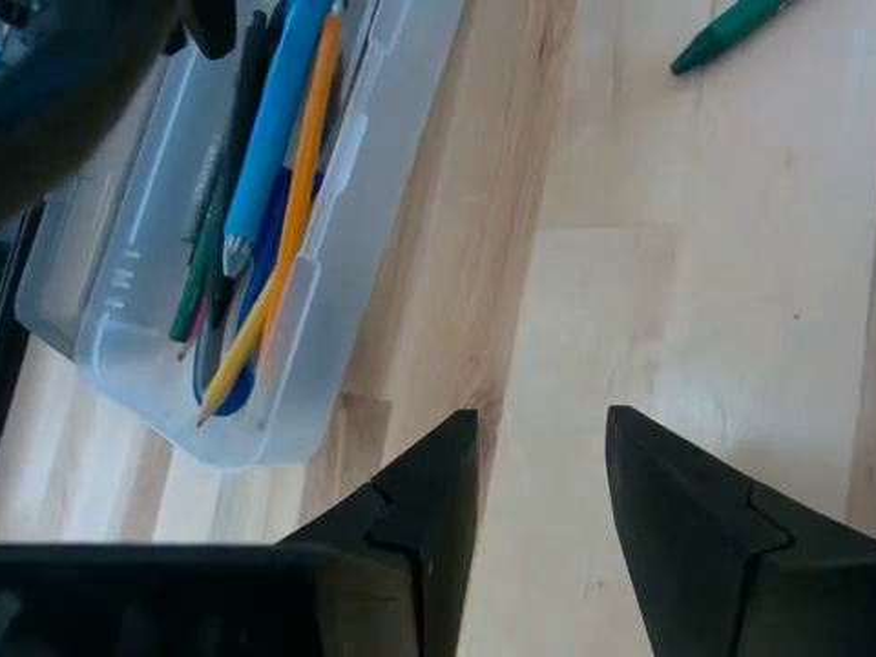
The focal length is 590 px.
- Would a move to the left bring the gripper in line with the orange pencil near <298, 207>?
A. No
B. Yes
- B.
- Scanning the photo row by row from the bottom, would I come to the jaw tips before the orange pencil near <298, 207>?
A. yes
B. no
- A.
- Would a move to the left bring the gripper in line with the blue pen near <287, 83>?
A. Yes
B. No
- A.
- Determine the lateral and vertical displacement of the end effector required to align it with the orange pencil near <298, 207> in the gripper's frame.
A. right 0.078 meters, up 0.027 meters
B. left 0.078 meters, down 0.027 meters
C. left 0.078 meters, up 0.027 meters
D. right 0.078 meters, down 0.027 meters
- C.
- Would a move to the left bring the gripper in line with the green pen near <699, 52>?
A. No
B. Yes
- A.
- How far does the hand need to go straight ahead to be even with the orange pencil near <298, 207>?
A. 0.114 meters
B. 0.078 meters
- A.
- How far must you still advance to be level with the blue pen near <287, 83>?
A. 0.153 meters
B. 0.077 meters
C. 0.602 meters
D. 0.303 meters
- A.
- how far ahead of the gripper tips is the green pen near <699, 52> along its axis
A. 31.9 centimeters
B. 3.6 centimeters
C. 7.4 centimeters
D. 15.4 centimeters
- C.
